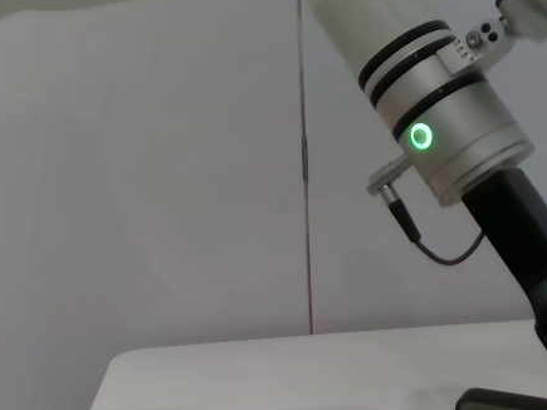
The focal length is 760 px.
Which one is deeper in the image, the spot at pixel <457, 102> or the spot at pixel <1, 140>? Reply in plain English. I think the spot at pixel <1, 140>.
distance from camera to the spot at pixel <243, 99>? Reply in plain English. 0.644 meters or so.
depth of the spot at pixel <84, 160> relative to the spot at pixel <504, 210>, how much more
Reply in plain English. Approximately 0.307 meters.
